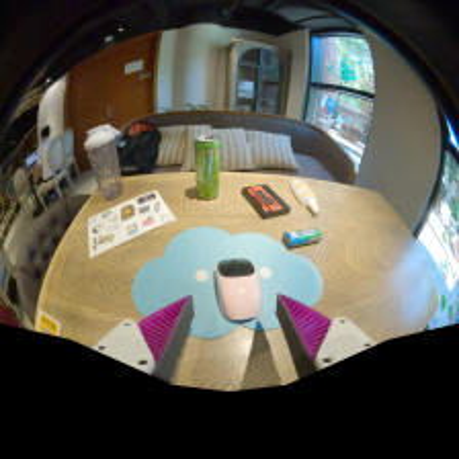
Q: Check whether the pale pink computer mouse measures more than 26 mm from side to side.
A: Yes
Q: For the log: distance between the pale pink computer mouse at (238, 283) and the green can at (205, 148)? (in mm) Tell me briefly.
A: Roughly 278 mm.
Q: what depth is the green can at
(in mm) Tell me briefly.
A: 353 mm from the camera.
